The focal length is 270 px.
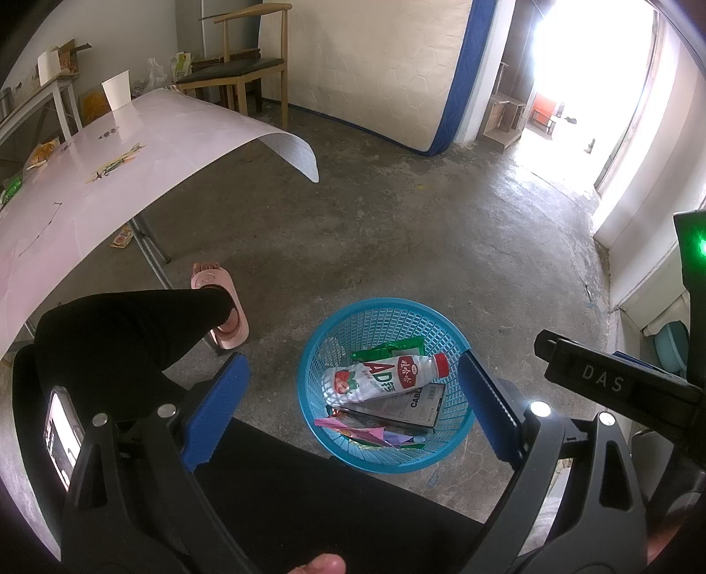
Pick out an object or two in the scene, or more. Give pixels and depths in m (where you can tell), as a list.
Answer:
- dark cable box [417, 404]
- mattress [375, 66]: 0.948 m
- wooden chair [238, 75]: 0.692 m
- pink-white sheet [133, 146]
- blue mesh basket [380, 311]
- paper cup [117, 95]

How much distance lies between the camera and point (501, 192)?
1039mm

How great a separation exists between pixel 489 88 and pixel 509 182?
569 millimetres

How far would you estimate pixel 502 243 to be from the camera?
825mm

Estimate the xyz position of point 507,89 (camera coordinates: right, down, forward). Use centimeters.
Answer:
(119.5, -150.4, 146.7)

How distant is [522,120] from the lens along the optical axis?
1486mm

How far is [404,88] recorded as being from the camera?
0.950 metres

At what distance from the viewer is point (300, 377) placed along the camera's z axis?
0.324 meters

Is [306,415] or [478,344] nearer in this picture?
[306,415]

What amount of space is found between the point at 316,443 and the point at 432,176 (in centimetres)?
102.3

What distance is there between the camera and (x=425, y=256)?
753 mm

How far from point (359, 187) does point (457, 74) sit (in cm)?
63.9

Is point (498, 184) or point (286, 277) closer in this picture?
point (286, 277)

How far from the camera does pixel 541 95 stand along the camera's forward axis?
85.40 inches

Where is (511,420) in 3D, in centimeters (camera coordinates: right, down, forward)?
(4.8, 4.2, 6.5)

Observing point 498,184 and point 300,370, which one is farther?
point 498,184

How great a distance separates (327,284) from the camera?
0.668 meters

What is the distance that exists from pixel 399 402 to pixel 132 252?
90.4 cm
